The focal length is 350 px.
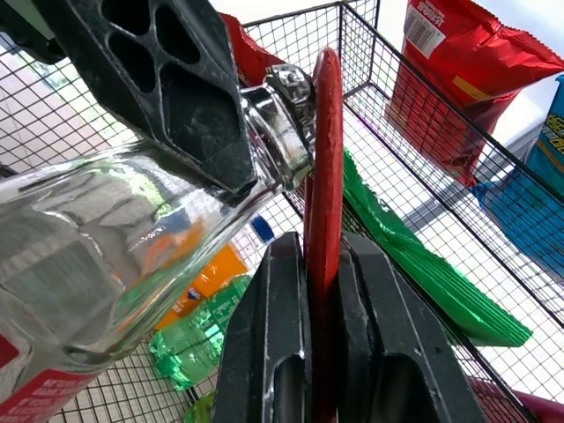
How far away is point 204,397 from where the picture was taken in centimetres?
31.7

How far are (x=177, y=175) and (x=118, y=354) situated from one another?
44mm

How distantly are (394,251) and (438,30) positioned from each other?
21.2cm

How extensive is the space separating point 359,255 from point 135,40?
63mm

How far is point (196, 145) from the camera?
74 mm

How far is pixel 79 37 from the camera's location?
0.06 meters

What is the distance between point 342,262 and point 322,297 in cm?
1.0

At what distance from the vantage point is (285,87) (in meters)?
0.09

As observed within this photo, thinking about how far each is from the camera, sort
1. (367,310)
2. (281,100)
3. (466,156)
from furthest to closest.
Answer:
(466,156)
(281,100)
(367,310)

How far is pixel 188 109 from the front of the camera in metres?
0.07

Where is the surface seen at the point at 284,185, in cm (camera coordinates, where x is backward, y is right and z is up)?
(-9.8, 0.2, 0.8)

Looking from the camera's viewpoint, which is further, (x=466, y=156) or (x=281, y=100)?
(x=466, y=156)

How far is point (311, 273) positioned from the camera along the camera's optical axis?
0.232 feet

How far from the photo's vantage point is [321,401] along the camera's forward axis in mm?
68

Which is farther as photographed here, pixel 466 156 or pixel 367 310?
pixel 466 156

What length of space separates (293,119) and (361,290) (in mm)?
46

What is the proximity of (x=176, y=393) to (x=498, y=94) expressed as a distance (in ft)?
1.19

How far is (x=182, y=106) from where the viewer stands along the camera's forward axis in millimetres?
73

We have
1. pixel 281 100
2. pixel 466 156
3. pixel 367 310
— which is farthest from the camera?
pixel 466 156

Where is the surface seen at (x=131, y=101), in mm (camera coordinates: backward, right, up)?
(-67, -28, 21)

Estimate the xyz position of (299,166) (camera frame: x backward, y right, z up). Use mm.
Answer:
(-94, 6, 12)

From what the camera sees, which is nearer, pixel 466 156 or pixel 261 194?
pixel 261 194

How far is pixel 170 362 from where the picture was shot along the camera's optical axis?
12.62 inches
